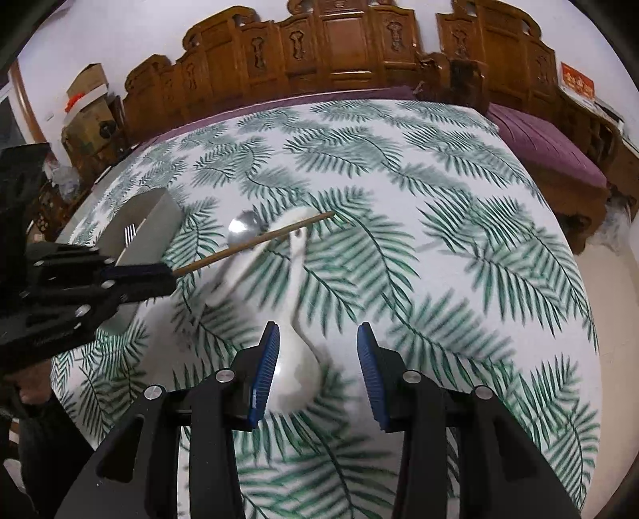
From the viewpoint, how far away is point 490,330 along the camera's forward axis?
0.159m

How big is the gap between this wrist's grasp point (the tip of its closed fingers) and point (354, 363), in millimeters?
58

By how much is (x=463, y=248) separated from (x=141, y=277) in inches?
10.54

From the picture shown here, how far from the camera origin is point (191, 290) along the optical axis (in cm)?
23.8

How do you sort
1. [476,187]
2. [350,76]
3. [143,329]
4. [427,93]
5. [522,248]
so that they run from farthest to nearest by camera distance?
[350,76] → [427,93] → [476,187] → [143,329] → [522,248]

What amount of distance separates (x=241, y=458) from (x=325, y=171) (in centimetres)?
34.0

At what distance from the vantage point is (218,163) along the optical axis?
413mm

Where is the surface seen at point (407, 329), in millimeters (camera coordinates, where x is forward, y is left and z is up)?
(177, -69, -46)

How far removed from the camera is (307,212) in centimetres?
26.1

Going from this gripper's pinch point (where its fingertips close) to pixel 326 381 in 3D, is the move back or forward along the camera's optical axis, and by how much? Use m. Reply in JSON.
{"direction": "forward", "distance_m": 0.036}

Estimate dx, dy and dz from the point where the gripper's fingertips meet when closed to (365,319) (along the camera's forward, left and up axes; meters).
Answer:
(0.059, -0.036, -0.003)

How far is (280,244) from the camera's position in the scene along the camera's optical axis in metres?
0.253

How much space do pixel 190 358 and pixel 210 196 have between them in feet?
0.822

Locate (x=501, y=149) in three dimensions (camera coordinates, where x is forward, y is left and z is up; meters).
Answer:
(0.310, -0.326, 0.214)

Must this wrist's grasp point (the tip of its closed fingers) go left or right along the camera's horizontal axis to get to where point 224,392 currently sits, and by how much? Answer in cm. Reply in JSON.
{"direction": "left", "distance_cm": 3.1}

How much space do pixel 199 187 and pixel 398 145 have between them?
0.336 metres

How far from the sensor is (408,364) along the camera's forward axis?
0.527ft

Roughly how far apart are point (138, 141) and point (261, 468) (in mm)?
2246

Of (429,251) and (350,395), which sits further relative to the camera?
(429,251)

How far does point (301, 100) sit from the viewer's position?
3.135ft

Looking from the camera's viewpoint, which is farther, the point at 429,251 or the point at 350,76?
the point at 350,76

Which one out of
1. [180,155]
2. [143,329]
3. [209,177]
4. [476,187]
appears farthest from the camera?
[180,155]

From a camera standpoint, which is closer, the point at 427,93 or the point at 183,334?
the point at 183,334

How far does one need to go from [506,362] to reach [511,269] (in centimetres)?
9.5

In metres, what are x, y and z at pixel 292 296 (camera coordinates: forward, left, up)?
(0.212, 0.022, -0.023)

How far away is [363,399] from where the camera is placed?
15.3 cm

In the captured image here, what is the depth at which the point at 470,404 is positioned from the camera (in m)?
0.062
